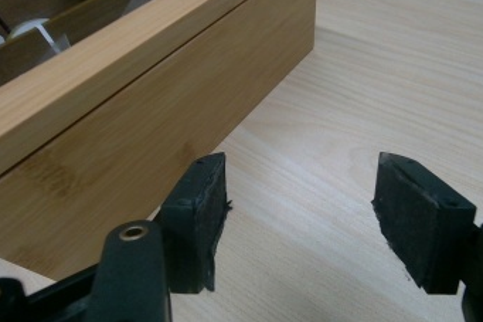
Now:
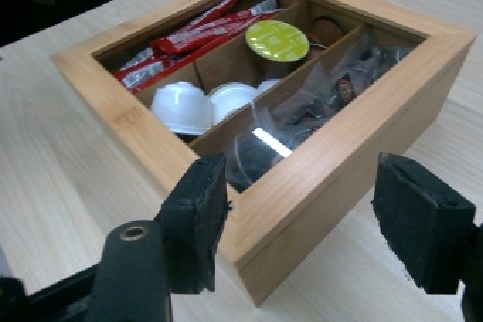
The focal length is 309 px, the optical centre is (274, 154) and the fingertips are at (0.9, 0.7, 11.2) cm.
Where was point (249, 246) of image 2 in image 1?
out of view
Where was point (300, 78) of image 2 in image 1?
[119, 3]
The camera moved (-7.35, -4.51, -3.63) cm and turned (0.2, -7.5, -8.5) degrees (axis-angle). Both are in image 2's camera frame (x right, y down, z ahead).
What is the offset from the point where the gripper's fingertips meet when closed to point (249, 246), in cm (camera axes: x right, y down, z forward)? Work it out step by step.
In image 1: out of view, so can't triangulate
Estimated depth: about 13.3 cm
Right of the camera = (x - centre x) * depth / focal length = (249 - 274) * 13.3 / 309 = -1.1 cm
Down from the camera = (y - centre y) * depth / focal length = (246 - 154) * 13.3 / 309 = 4.0 cm
From the fingertips = (right, down, depth) - fingertips = (-1.1, 4.0, 13.3) - (0.9, 0.7, 11.2) = (-2.0, 3.3, 2.1) cm
Between the fingers? no
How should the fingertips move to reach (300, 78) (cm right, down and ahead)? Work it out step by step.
In image 1: (119, 3)
Lens distortion: small
Without the rotation = (119, 3) rotated by (-0.2, 7.5, 8.5) degrees = (189, -6)
Disparity in x = 189 - 300 = -111 px
Pixels from centre = 189 - 274 = -85 px
Depth = (focal length * move right - pixels from centre * move ahead) / disparity = (309 * (-7.35) - (-85) * (-3.63)) / (-111) = (-2271.15 - 308.55) / (-111) = -2579.7 / (-111) = 23.2 cm
Right of the camera = (x - centre x) * depth / focal length = (300 - 274) * 23.2 / 309 = 2.0 cm
Down from the camera = (y - centre y) * depth / focal length = (78 - 154) * 23.2 / 309 = -5.7 cm
From the fingertips = (right, down, depth) - fingertips = (2.0, -5.7, 23.2) - (0.9, 0.7, 11.2) = (1.1, -6.4, 12.0) cm
Between the fingers? no
